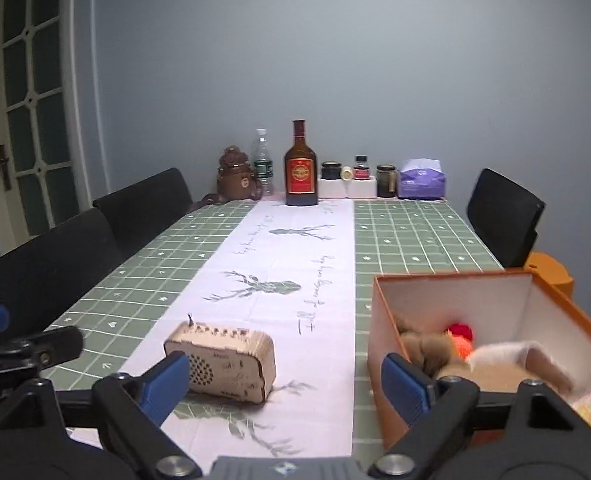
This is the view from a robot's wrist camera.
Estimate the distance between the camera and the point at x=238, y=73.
45.8 in
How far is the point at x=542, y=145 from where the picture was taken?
42.9 in
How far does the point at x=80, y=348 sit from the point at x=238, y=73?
46.2 in
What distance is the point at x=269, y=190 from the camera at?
49.2 in
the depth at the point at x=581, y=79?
38.1 in
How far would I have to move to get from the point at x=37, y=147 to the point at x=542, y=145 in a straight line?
85.6 in
